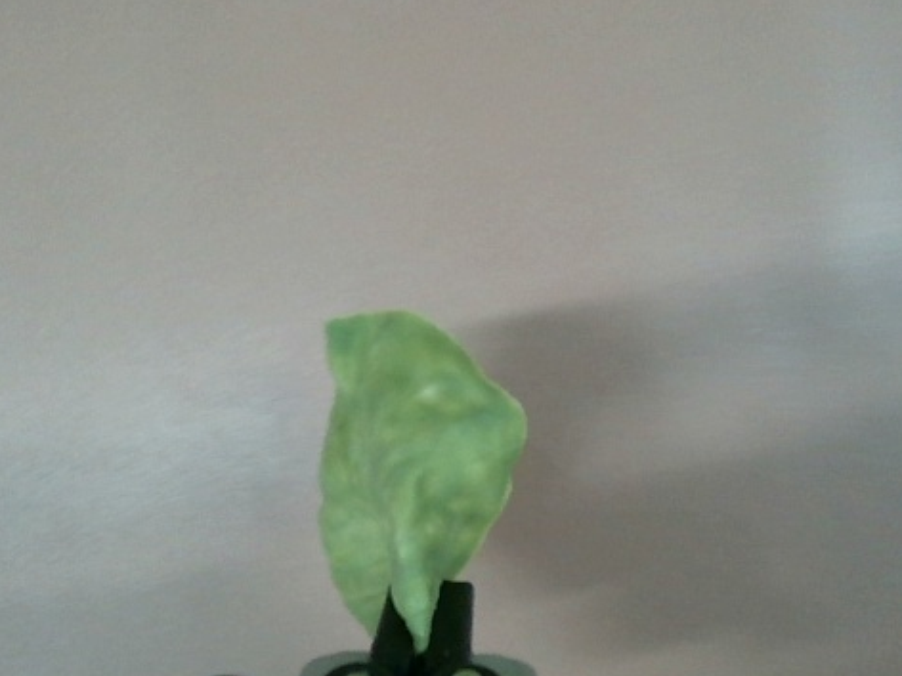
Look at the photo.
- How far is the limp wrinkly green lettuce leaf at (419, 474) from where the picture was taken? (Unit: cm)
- About 14.4 centimeters
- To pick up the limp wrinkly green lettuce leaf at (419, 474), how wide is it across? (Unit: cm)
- About 4.1 centimeters
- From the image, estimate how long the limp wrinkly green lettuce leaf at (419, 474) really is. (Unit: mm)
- About 64 millimeters
